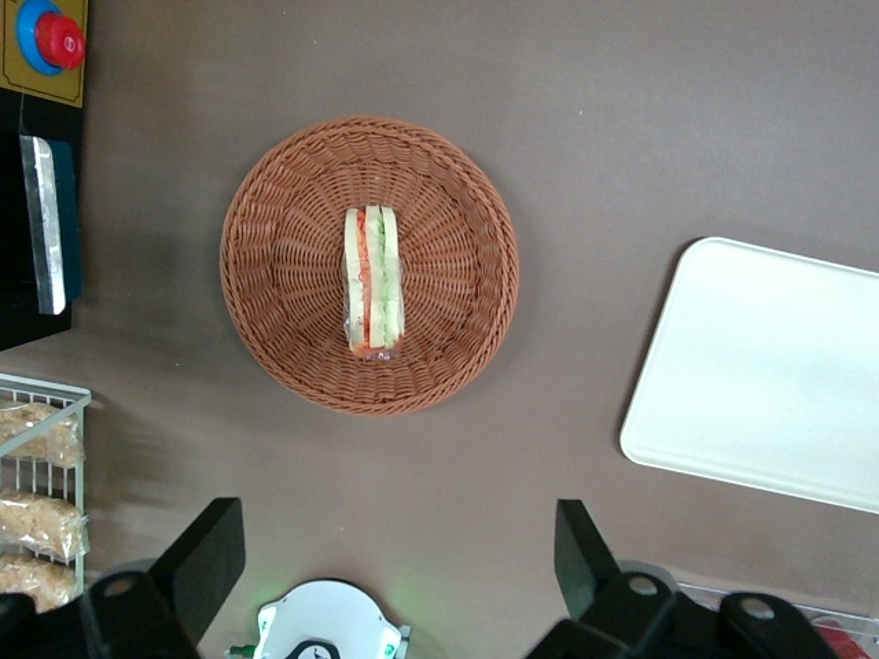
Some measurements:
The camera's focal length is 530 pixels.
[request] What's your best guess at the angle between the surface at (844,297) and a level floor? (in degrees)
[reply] 0
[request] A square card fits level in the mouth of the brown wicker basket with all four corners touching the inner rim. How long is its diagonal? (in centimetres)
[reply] 27.3
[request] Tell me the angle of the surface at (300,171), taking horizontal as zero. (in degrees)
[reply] 60
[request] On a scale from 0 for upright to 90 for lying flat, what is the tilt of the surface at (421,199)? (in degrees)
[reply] 86
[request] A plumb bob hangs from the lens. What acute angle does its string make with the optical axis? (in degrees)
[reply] 16
